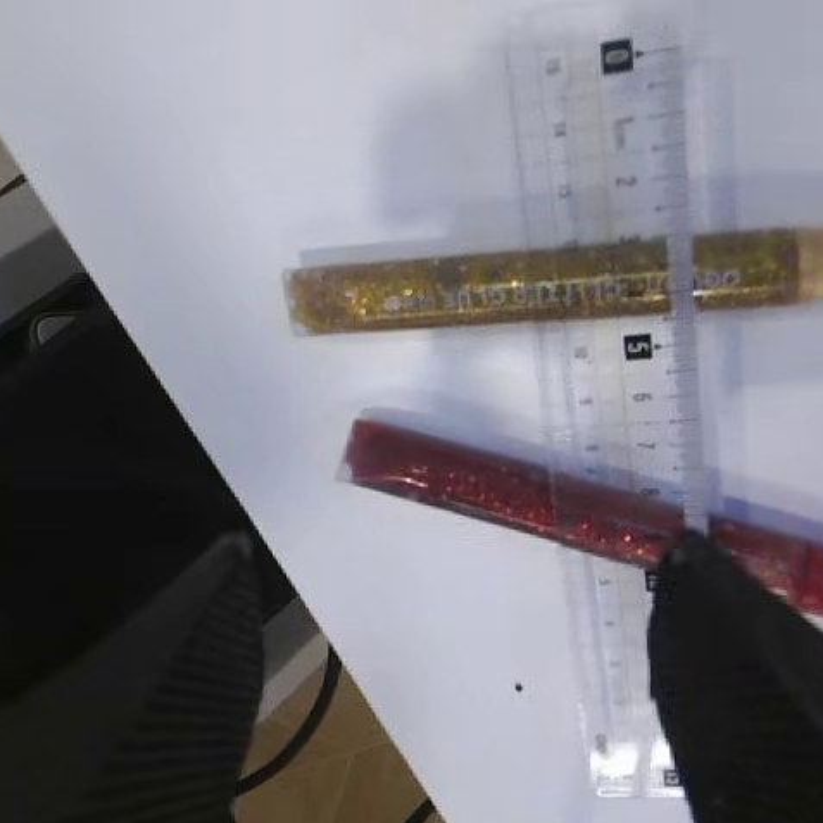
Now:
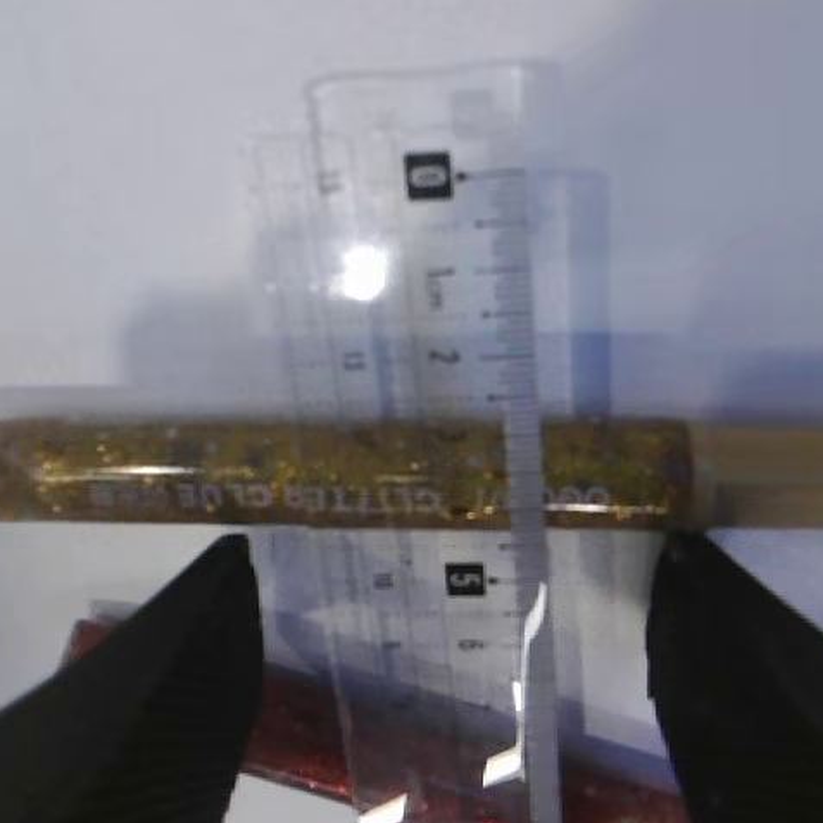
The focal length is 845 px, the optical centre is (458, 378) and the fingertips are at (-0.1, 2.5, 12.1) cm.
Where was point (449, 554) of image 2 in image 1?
[627, 330]
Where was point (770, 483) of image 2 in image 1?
out of view
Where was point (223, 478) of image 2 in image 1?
[472, 286]
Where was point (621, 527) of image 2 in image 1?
[750, 305]
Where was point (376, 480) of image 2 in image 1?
[577, 278]
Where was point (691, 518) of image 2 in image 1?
[798, 293]
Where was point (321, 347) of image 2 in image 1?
[544, 182]
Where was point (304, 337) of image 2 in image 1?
[532, 176]
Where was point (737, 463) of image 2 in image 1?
out of view
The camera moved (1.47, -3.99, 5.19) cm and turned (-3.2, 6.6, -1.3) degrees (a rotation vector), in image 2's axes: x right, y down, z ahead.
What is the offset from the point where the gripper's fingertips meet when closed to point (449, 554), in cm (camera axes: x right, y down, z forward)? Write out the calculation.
Same point in image 1: (627, 330)
Lens distortion: small
Without the rotation = (627, 330) rotated by (3.2, -6.6, 1.3) degrees = (530, 286)
Parallax in y = 286 − 554 = -268 px
Pixels from centre = 286 − 378 = -92 px
Depth = (focal length × move down − pixels from centre × move ahead) / parallax = (845 × (-3.99) − (-92) × 5.19) / (-268) = (-3371.55 − (-477.48)) / (-268) = -2894.07 / (-268) = 10.8 cm
Right of the camera = (x − centre x) × depth / focal length = (449 − 458) × 10.8 / 845 = -0.1 cm
Down from the camera = (y − centre y) × depth / focal length = (554 − 378) × 10.8 / 845 = 2.2 cm
Offset = (right, down, depth) − fingertips = (-0.1, 2.2, 10.8) − (-0.1, 2.5, 12.1) = (0.0, -0.3, -1.3) cm
Between the fingers? yes
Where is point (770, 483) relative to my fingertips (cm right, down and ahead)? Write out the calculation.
Same point in image 1: out of view, so can't triangulate
Estimated depth ≈ 10.1 cm
Right of the camera = (x − centre x) × depth / focal length = (770 − 458) × 10.1 / 845 = 3.7 cm
Down from the camera = (y − centre y) × depth / focal length = (483 − 378) × 10.1 / 845 = 1.3 cm
Offset = (right, down, depth) − fingertips = (3.7, 1.3, 10.1) − (-0.1, 2.5, 12.1) = (3.8, -1.2, -2.0) cm
Between the fingers? no
